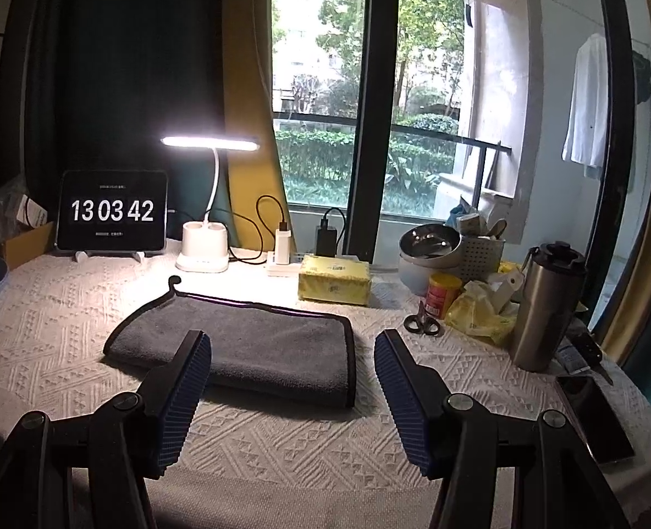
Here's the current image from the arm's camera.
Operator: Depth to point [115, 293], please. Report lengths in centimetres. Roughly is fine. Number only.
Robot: 48
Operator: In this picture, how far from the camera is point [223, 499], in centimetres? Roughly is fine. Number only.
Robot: 22
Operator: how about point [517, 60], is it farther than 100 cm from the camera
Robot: Yes
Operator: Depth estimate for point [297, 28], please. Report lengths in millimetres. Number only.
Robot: 1737
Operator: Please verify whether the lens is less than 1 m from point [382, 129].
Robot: Yes
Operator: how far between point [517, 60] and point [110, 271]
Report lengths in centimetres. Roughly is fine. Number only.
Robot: 270
